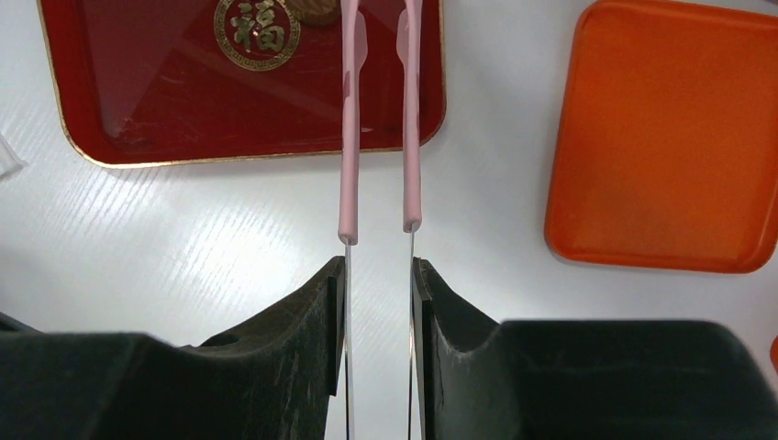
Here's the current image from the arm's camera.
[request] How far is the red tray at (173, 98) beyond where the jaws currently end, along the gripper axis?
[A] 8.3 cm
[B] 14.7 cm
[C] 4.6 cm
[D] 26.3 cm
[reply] B
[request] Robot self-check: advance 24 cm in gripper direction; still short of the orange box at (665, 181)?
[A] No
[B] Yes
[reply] A
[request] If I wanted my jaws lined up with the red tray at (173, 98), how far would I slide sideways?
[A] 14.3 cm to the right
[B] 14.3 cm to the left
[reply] B
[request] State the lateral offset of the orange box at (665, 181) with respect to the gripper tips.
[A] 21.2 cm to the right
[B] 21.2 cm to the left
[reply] A
